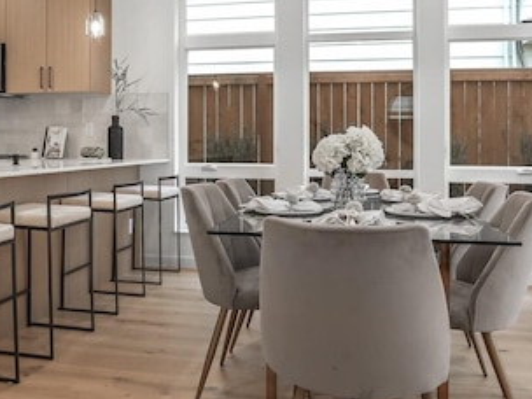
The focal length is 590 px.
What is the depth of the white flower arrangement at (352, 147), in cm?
265.0
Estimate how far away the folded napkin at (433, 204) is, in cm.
247.1
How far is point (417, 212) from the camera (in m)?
2.39
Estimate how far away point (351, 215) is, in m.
2.16
